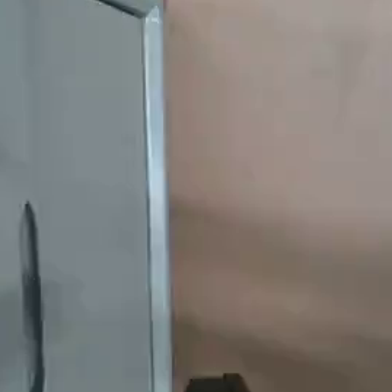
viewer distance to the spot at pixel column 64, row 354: 11 inches
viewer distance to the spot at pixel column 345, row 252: 14 inches
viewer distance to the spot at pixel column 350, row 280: 14 inches
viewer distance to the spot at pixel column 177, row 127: 15 inches
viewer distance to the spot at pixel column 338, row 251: 14 inches
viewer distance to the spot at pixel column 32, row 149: 10 inches
